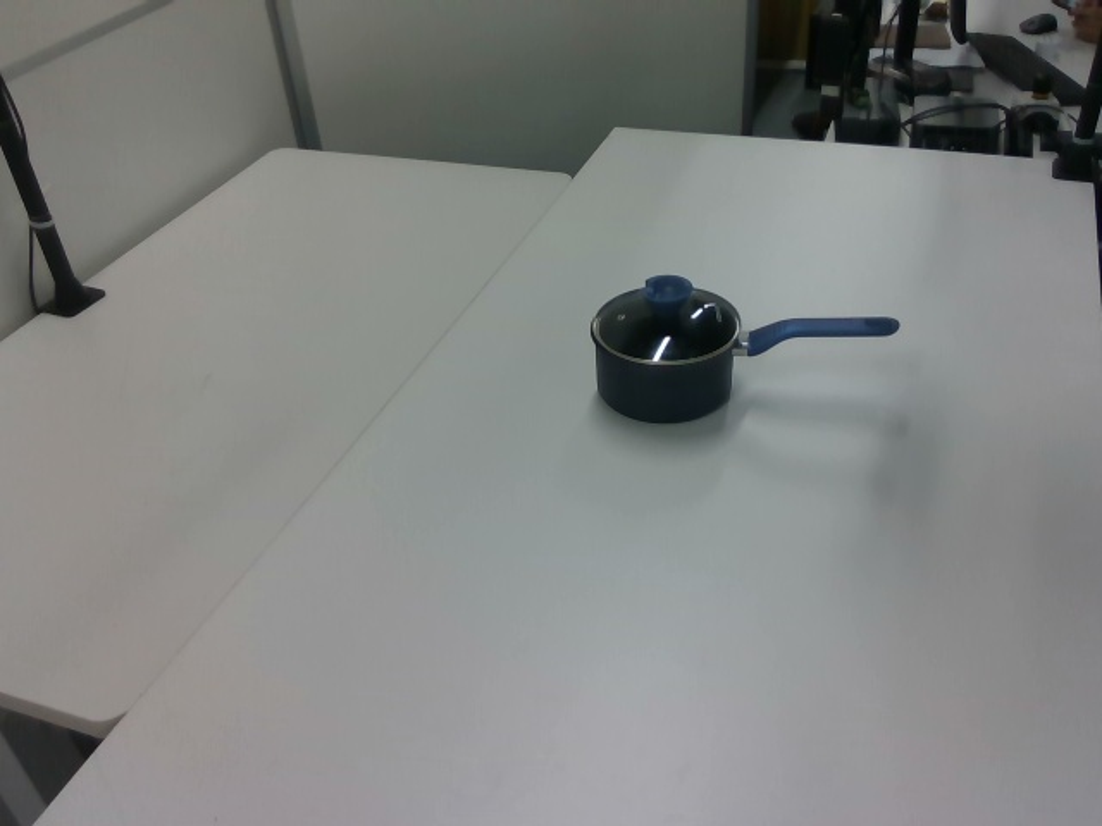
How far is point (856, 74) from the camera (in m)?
1.078
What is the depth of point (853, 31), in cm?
98.0
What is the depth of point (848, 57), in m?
0.986
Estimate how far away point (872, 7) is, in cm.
100.2
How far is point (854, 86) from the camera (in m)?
1.085
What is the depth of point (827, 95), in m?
1.002
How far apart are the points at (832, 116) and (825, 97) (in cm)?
2.0
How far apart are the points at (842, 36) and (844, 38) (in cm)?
0.2
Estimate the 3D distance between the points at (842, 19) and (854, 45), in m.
0.044
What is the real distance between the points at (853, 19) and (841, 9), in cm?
1.5
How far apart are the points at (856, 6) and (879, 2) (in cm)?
9.4
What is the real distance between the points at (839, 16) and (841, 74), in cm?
5.2
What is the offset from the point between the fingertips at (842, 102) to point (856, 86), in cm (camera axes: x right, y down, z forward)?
2.2, -2.4, 2.8
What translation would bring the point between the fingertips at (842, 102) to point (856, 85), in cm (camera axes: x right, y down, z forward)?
2.2, -2.6, 2.7
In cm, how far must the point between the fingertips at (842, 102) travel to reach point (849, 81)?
4.3
